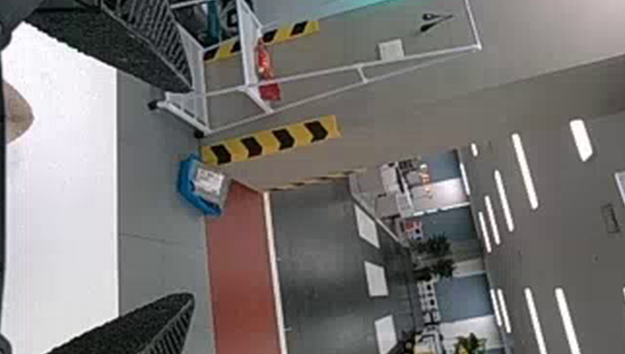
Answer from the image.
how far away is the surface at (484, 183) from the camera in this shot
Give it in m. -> 10.122m
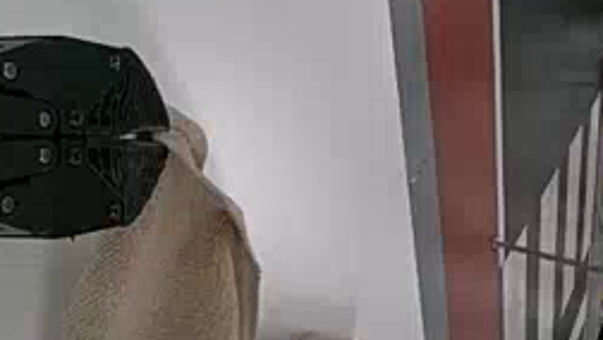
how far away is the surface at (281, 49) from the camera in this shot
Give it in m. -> 0.372m
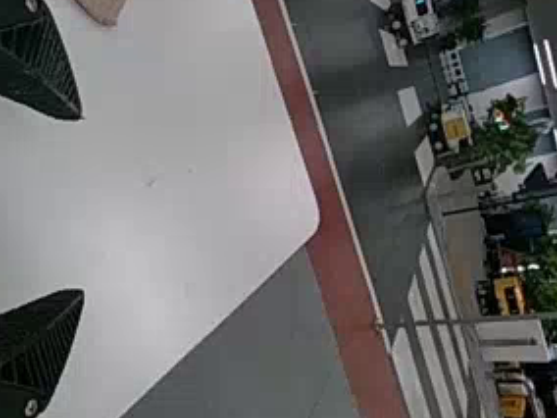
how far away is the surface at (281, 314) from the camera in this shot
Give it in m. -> 2.098m
